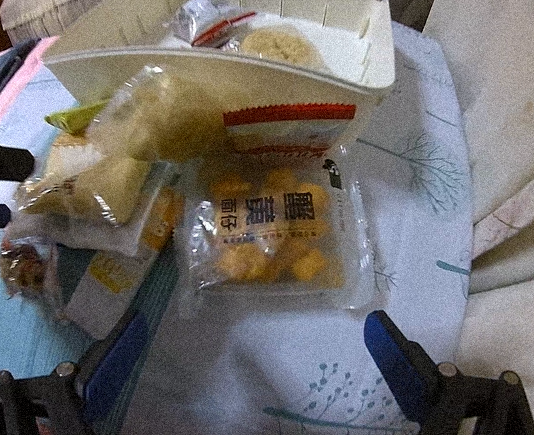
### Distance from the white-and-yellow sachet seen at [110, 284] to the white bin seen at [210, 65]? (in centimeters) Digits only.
15.9

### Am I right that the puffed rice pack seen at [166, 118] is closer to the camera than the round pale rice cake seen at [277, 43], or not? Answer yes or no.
Yes.

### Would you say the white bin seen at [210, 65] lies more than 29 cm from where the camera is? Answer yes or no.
No.

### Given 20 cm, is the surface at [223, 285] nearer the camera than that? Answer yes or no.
Yes.

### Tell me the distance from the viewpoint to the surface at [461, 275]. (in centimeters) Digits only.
18.2

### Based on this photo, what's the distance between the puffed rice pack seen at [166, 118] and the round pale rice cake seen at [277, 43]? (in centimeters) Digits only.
18.1

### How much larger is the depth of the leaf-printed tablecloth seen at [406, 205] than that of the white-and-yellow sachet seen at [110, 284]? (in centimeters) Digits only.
4.9

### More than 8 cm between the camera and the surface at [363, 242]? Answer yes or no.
Yes.

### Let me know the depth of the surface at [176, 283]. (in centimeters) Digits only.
17.8

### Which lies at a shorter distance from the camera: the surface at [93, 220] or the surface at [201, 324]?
surface at [93, 220]

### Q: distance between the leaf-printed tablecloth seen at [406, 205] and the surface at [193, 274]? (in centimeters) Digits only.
17.7

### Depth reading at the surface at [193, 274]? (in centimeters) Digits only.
15.2

